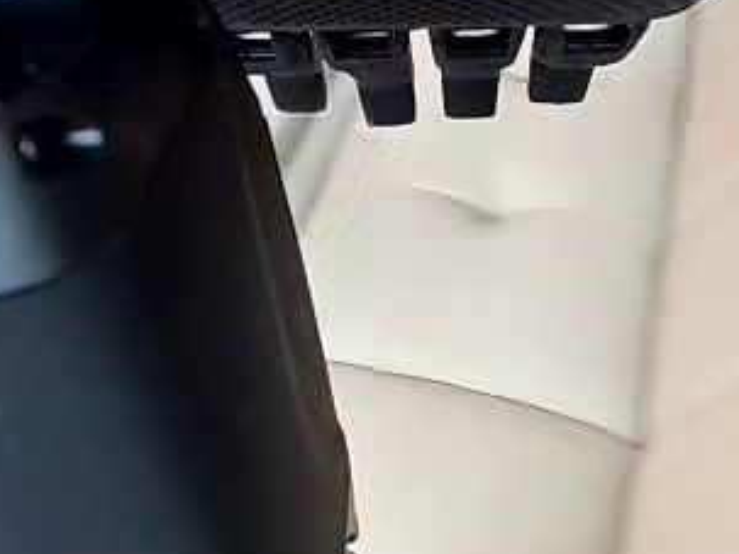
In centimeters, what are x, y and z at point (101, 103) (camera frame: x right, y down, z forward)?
(-1.8, -1.2, 5.0)

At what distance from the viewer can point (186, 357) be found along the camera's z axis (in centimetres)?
5.8

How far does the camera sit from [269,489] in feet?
0.23

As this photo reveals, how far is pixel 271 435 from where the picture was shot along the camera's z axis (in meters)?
0.07

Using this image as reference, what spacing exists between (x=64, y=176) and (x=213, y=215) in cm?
1.4

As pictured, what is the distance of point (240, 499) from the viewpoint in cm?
6.5

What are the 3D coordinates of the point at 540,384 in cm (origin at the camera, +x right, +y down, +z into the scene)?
(13.8, 8.6, 59.8)

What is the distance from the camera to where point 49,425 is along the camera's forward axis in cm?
5.7

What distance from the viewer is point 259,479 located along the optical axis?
6.7 centimetres

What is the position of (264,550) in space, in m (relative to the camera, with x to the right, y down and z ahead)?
(-0.009, 0.024, 0.069)

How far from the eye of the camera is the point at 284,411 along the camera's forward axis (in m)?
0.07

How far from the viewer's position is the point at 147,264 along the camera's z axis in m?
0.05

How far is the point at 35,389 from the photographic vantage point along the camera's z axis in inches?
2.17

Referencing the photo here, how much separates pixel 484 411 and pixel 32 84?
56.2 centimetres
